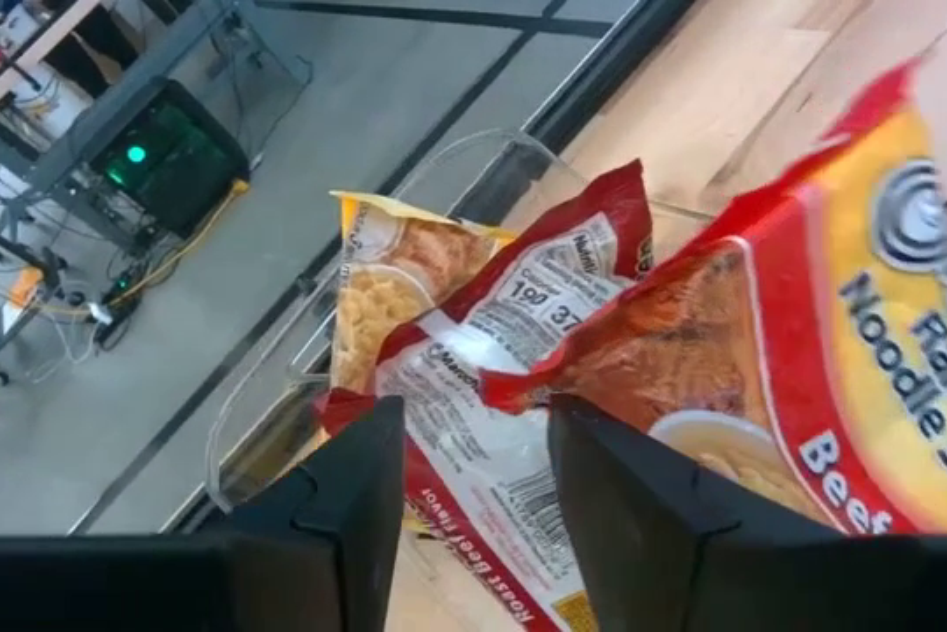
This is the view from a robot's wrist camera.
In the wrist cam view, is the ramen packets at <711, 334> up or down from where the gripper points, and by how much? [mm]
The ramen packets at <711, 334> is 14 mm up.
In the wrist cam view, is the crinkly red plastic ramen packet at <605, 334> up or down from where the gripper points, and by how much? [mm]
The crinkly red plastic ramen packet at <605, 334> is 13 mm up.
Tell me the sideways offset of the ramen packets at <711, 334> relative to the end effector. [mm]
My estimate is 46 mm to the right.
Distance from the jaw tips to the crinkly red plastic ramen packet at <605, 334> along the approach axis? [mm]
12 mm along the approach axis.
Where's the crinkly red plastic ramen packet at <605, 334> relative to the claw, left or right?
Confirmed: right.
